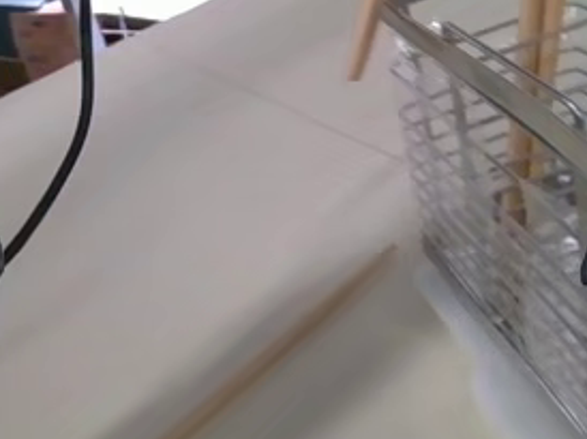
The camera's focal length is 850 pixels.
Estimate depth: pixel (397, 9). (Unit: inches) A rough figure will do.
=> Around 12 inches.
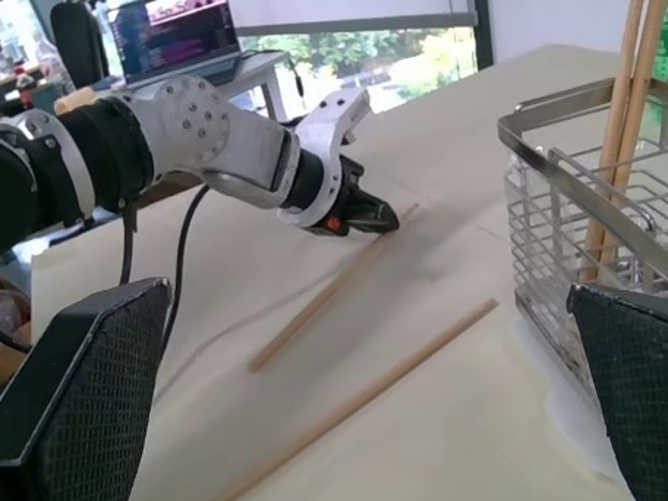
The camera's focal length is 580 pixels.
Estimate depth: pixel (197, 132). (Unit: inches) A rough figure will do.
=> Around 14 inches.
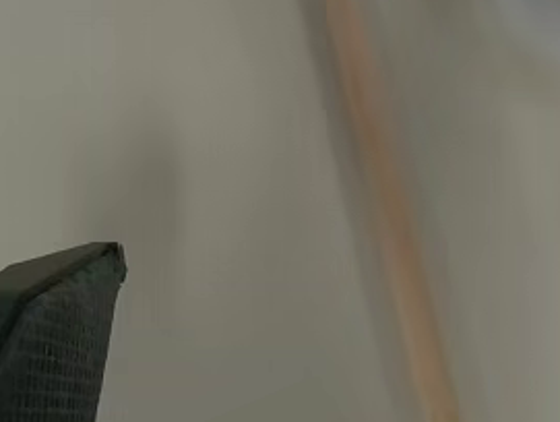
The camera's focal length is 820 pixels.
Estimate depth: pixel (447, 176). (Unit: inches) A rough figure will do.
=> Around 6 inches.
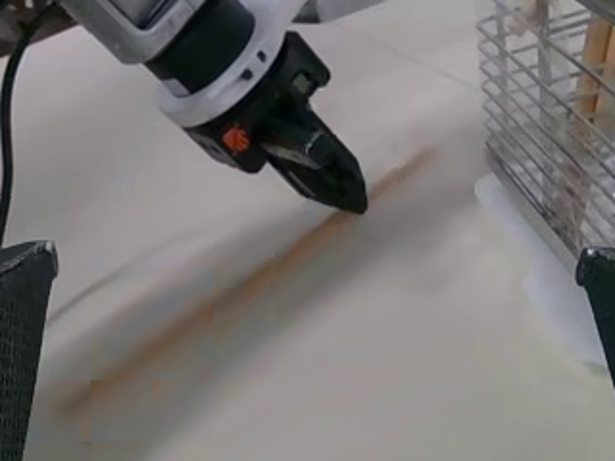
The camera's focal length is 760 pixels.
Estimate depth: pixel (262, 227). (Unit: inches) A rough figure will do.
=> Around 16 inches.
